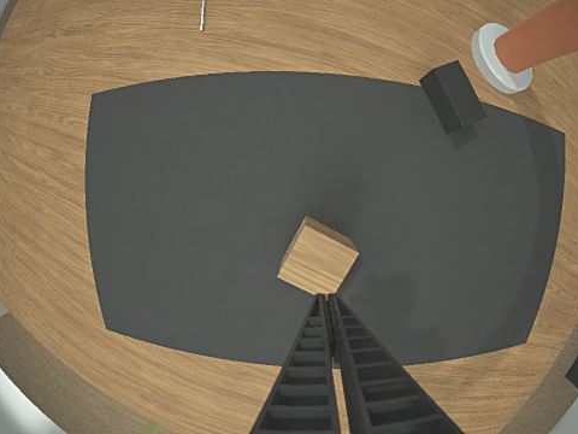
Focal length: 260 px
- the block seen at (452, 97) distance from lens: 18.6 cm
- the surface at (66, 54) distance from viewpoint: 23.8 cm
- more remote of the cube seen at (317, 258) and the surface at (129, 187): the surface at (129, 187)
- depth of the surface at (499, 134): 21.8 cm
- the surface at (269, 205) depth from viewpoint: 25.0 cm
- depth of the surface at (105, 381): 32.1 cm
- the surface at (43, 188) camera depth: 27.2 cm
